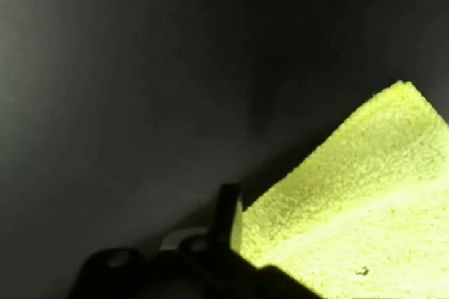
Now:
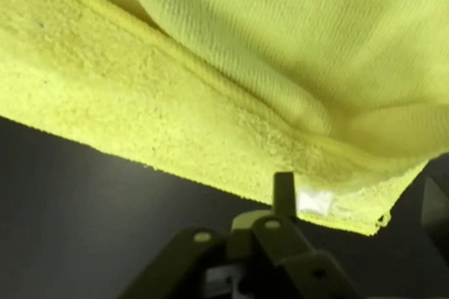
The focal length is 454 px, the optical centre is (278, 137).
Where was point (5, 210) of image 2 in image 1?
out of view
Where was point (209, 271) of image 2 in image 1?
on the gripper
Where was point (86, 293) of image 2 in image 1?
out of view
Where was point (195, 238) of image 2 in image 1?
on the gripper
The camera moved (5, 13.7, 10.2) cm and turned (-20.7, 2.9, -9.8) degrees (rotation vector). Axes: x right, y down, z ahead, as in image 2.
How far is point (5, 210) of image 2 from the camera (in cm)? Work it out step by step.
Same point in image 1: out of view, so can't triangulate
Estimated depth ~ 27.6 cm
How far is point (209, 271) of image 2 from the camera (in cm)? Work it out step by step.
Same point in image 1: it moves with the camera, so can't triangulate
Estimated depth ~ 10.9 cm
